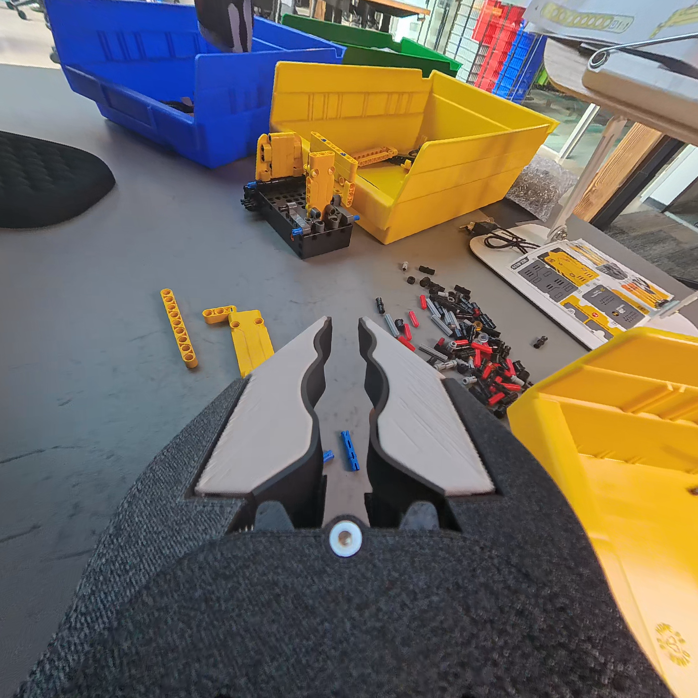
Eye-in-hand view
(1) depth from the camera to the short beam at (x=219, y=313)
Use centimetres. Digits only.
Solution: 21.8
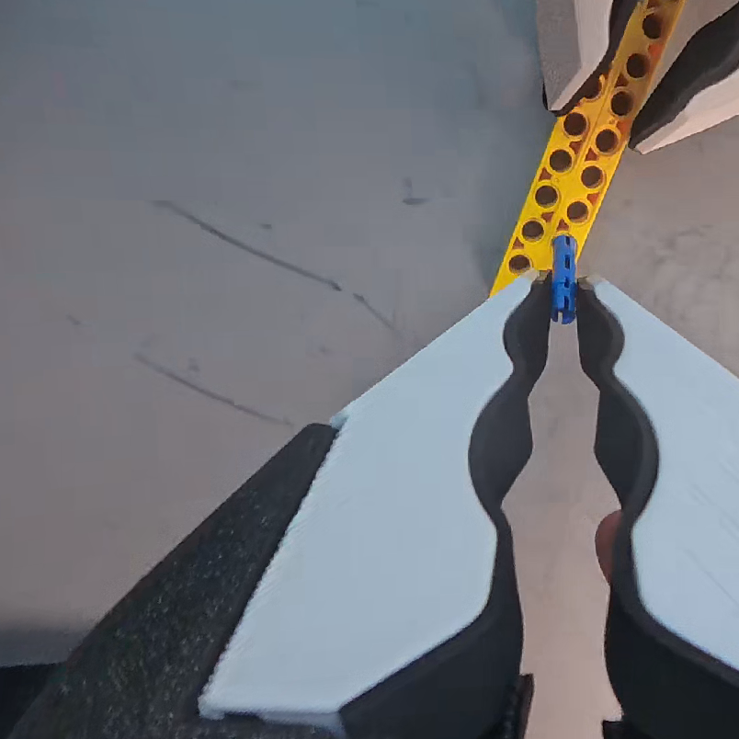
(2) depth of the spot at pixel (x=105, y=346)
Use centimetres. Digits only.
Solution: 19.4
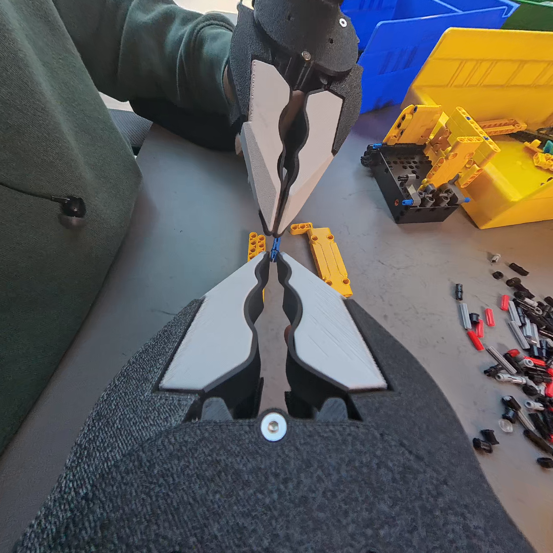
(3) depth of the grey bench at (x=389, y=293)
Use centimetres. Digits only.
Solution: 21.1
